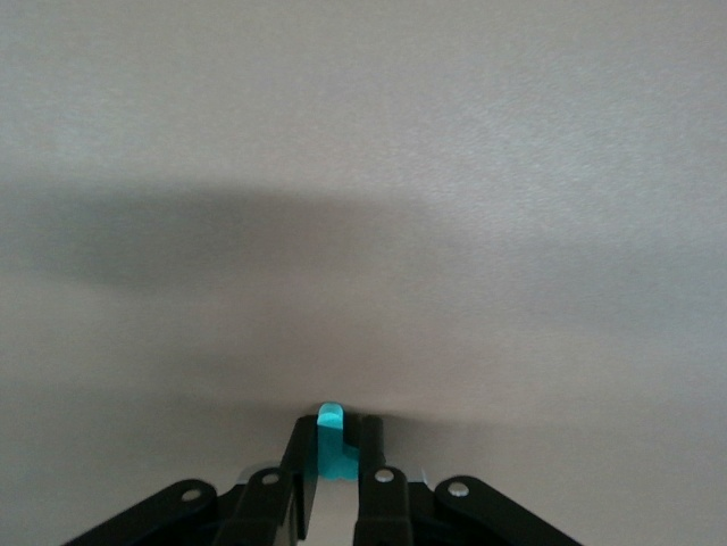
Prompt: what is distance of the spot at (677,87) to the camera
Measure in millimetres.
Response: ~141 mm

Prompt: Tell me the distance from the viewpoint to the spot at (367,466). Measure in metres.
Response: ~0.126 m

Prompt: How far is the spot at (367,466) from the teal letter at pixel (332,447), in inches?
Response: ~1.1 in

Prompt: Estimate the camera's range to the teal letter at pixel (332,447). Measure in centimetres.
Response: ~15.0 cm

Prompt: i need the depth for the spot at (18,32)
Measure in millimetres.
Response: ~131 mm

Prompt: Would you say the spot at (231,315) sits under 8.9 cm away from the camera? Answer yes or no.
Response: No

